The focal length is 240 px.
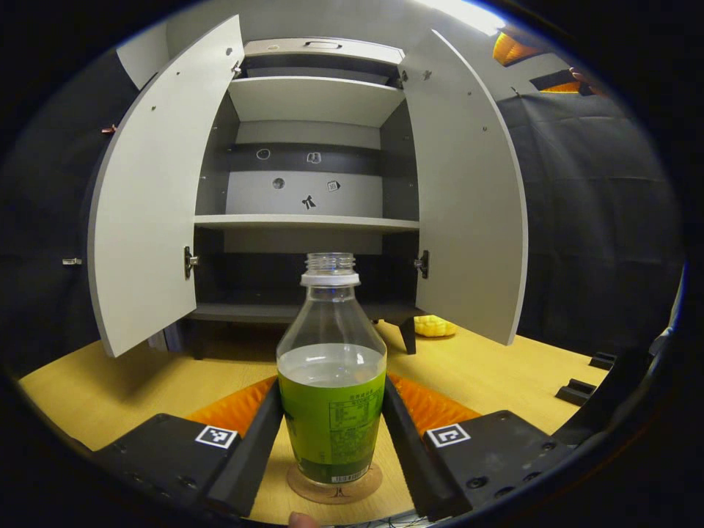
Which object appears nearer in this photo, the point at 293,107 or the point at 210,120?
the point at 210,120

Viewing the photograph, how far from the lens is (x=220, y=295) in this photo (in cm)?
50.7

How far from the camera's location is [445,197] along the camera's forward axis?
38.9 centimetres

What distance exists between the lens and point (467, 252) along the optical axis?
34.1 cm

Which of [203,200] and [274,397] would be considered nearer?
[274,397]

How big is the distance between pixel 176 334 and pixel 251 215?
13.98 inches

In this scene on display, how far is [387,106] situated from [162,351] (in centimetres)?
98.9

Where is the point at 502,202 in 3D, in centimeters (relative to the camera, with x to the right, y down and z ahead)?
(20.8, -9.5, 26.3)

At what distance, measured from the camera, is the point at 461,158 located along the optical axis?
13.04 inches

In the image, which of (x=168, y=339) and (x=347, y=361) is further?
(x=168, y=339)

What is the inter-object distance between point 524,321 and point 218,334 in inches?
50.78

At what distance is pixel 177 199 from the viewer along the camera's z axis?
292mm

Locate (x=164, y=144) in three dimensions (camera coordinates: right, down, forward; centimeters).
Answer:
(-26.1, -20.0, 21.0)

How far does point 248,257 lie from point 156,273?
0.375 meters

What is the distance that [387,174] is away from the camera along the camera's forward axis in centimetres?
68.1

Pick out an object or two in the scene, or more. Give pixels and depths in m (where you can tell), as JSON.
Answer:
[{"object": "shelf", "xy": [306, 221], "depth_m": 0.420}, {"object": "bottle", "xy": [332, 381], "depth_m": 0.097}, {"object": "cabinet", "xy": [310, 133], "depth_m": 0.673}, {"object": "round coaster", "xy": [334, 488]}, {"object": "wooden tabletop", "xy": [156, 381], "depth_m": 0.261}]

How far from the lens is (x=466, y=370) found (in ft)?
1.327

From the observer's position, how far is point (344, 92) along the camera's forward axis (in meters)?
0.497
